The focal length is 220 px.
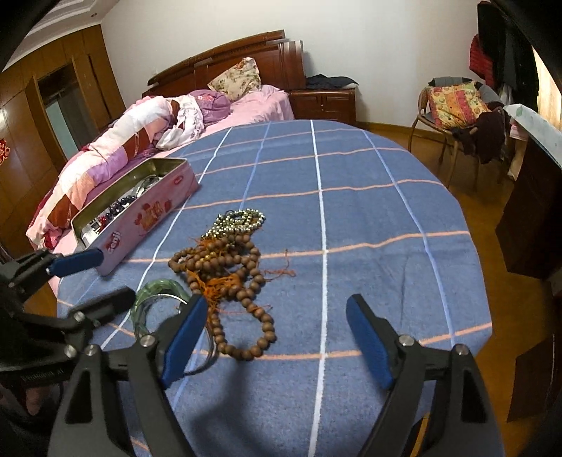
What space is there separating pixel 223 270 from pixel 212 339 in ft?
0.19

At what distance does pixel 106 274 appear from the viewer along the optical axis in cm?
21.0

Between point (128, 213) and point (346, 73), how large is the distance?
206.2 centimetres

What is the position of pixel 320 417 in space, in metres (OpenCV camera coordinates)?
(0.025, 0.096, 0.086)

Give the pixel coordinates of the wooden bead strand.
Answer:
(225, 281)

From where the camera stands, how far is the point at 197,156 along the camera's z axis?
1.249 ft

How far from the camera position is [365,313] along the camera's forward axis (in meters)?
0.09

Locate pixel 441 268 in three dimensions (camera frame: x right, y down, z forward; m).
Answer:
(0.129, 0.021, 0.129)

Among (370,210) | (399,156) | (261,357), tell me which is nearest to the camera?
(261,357)

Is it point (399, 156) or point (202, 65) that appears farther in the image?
point (202, 65)

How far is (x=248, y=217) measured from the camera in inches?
8.83

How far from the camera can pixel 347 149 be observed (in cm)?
28.7

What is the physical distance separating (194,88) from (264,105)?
42.45 inches

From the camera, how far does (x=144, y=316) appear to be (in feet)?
0.54

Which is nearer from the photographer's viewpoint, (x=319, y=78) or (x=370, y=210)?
(x=370, y=210)

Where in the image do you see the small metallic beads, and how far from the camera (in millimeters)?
(242, 220), 220 millimeters

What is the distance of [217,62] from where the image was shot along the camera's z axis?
4.817 feet

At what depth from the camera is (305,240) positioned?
7.50 inches

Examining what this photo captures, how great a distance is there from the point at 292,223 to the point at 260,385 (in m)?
0.15
